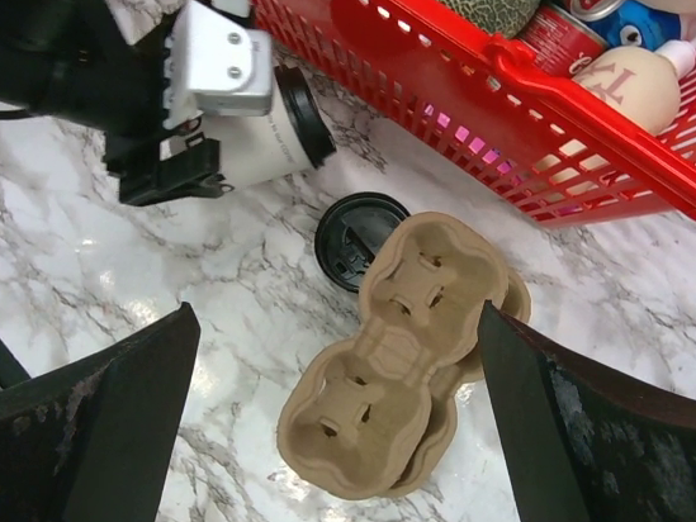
Q: Can you see the brown cardboard cup carrier?
A: Yep.
